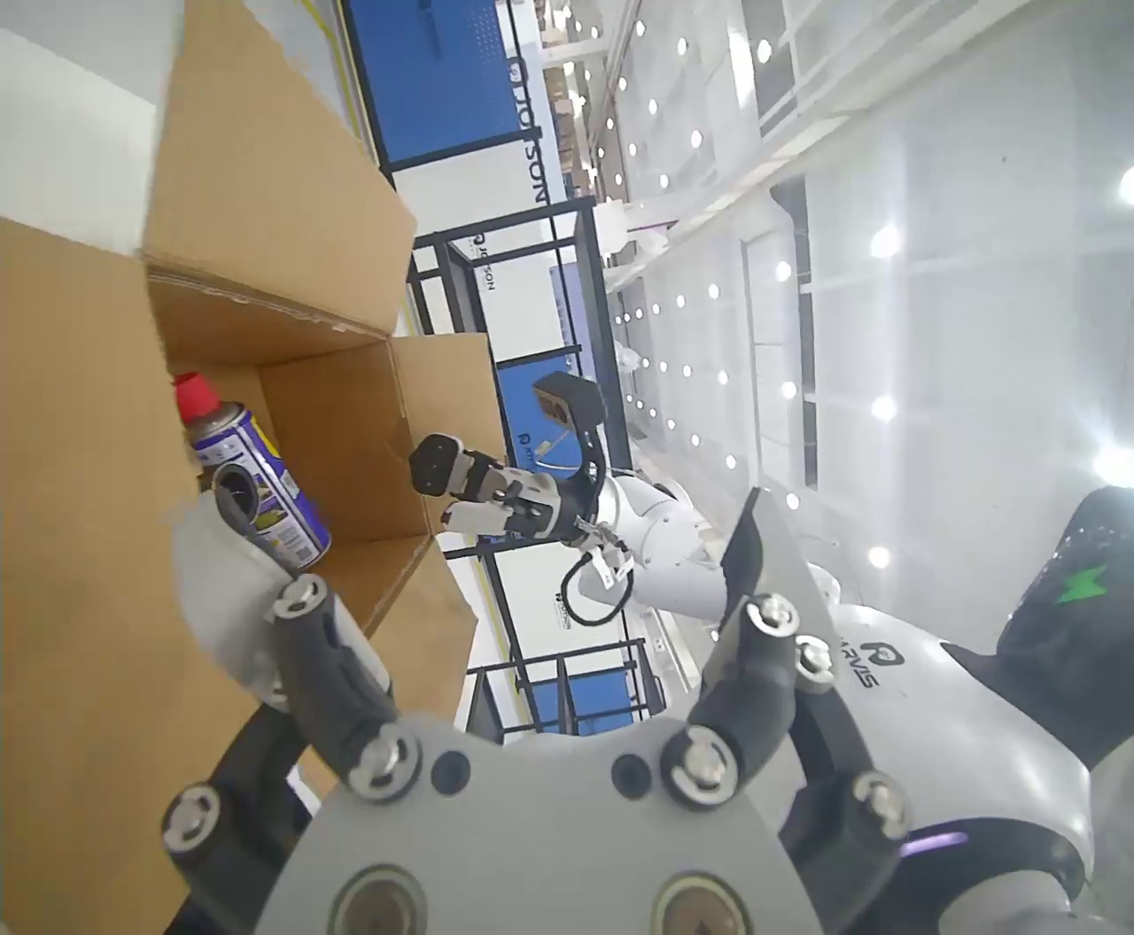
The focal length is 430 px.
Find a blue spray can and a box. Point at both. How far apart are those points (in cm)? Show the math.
Blue spray can: at (234, 449), depth: about 30.2 cm
Box: at (266, 277), depth: about 22.5 cm
Offset across the image: about 11.5 cm
Depth offset = 30.2 - 22.5 = 7.7 cm
Distance = sqrt(offset across the image^2 + depth offset^2) = sqrt(11.5^2 + 7.7^2) = 13.8 cm
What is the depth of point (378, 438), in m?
0.445
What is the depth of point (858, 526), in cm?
466.5
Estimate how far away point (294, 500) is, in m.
0.356
